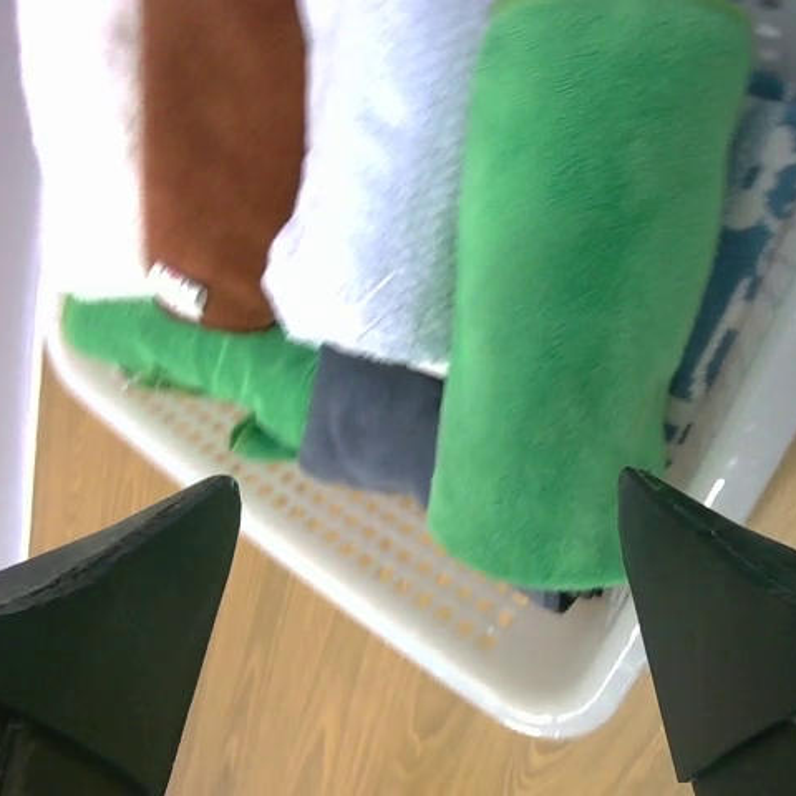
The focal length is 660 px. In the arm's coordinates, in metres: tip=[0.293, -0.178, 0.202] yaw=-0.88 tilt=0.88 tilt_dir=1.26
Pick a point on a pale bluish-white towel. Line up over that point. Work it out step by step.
Pale bluish-white towel: at (380, 183)
Spot straight below the gripper: (514, 449)
Gap right in the picture: about -0.050 m
Gap up in the picture: about 0.078 m
Picture right, in the arm's axes = (cos(yaw), sin(yaw)) = (cos(-0.88), sin(-0.88)) = (0.637, -0.771)
Picture up, in the arm's axes = (-sin(yaw), cos(yaw)) = (0.771, 0.637)
Move = gap right * picture right + gap up * picture up = -0.050 * (0.637, -0.771) + 0.078 * (0.771, 0.637) = (0.028, 0.088) m
Goal = tip + move = (0.293, -0.178) + (0.028, 0.088) = (0.321, -0.090) m
Distance to move = sqrt(0.028^2 + 0.088^2) = 0.092 m
Lined up before the move (within 0.02 m)? 0.092 >= 0.02, so no
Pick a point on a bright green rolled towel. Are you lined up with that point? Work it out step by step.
Bright green rolled towel: at (596, 282)
Spot straight below the gripper: (514, 449)
Gap right in the picture: about 0.020 m
Gap up in the picture: about 0.046 m
Picture right, in the arm's axes = (cos(yaw), sin(yaw)) = (cos(-0.88), sin(-0.88)) = (0.637, -0.771)
Picture up, in the arm's axes = (-sin(yaw), cos(yaw)) = (0.771, 0.637)
Move = gap right * picture right + gap up * picture up = 0.020 * (0.637, -0.771) + 0.046 * (0.771, 0.637) = (0.048, 0.014) m
Goal = tip + move = (0.293, -0.178) + (0.048, 0.014) = (0.341, -0.164) m
Distance to move = sqrt(0.048^2 + 0.014^2) = 0.050 m
Lined up (within 0.02 m)? 0.050 >= 0.02, so no
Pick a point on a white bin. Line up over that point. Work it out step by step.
White bin: at (579, 705)
Spot straight below the gripper: (514, 449)
Gap right in the picture: about 0.008 m
Gap up in the picture: about -0.097 m
Picture right, in the arm's axes = (cos(yaw), sin(yaw)) = (cos(-0.88), sin(-0.88)) = (0.637, -0.771)
Picture up, in the arm's axes = (-sin(yaw), cos(yaw)) = (0.771, 0.637)
Move = gap right * picture right + gap up * picture up = 0.008 * (0.637, -0.771) + (-0.097) * (0.771, 0.637) = (-0.070, -0.068) m
Goal = tip + move = (0.293, -0.178) + (-0.070, -0.068) = (0.223, -0.246) m
Distance to move = sqrt((-0.070)^2 + (-0.068)^2) = 0.098 m
Lined up before the move (within 0.02 m)? 0.098 >= 0.02, so no
